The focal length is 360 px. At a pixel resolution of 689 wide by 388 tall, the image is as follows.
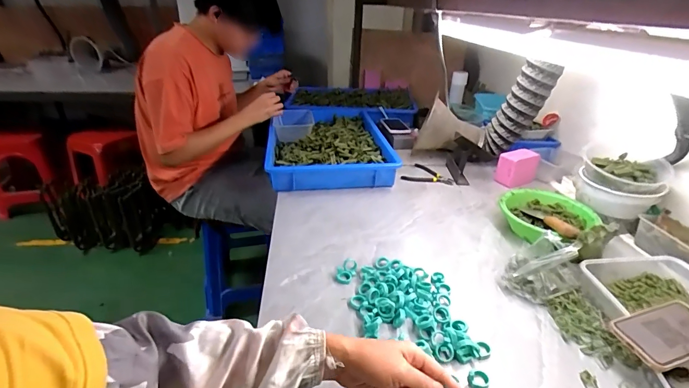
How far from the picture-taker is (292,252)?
29.16 inches

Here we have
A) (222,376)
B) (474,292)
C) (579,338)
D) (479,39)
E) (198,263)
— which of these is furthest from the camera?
(198,263)

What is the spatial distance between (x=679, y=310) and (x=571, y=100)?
85.4 centimetres

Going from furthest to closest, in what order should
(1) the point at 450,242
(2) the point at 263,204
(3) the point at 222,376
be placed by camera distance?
(2) the point at 263,204 → (1) the point at 450,242 → (3) the point at 222,376

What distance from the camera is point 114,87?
7.638 ft

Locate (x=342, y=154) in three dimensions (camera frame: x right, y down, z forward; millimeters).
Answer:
(-7, -122, 1110)

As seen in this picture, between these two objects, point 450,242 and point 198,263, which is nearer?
point 450,242

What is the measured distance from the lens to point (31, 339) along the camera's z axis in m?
0.248

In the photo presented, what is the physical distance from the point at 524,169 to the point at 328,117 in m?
0.779

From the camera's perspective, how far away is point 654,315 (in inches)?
21.20

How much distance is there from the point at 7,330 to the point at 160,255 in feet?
6.231

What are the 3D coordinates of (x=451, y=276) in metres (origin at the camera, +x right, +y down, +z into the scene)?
(0.207, 0.160, 0.697)

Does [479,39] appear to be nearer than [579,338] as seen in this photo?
No

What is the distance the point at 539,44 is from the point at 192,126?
112.1 cm

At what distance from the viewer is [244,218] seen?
1259 millimetres

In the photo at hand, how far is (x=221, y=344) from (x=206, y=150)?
958mm

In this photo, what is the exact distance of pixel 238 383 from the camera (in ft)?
1.190

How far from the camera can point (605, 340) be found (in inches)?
22.22

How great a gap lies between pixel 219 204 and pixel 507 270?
3.111 ft

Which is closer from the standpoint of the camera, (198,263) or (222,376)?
(222,376)

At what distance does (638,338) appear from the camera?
20.59 inches

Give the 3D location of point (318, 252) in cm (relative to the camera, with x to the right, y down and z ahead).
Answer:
(-5.4, 12.2, 75.0)

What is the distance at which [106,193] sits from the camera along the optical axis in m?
1.930
